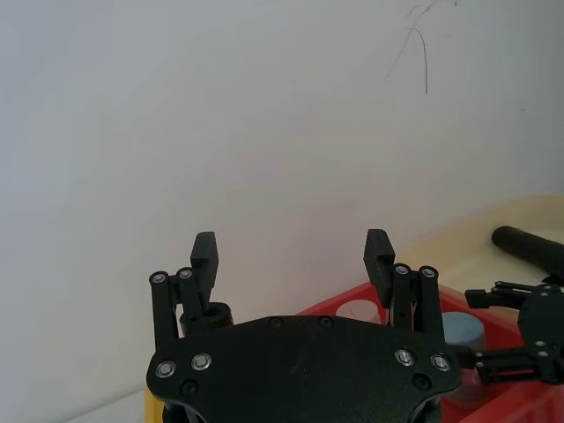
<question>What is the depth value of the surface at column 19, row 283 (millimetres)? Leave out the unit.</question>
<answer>401</answer>
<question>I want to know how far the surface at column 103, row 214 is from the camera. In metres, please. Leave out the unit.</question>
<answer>0.407</answer>
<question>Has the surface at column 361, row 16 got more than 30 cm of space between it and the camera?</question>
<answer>Yep</answer>
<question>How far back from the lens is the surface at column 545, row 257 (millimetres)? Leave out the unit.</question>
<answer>508</answer>
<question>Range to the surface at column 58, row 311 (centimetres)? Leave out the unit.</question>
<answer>42.2</answer>
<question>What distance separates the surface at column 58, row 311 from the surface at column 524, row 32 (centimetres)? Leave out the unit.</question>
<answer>81.8</answer>
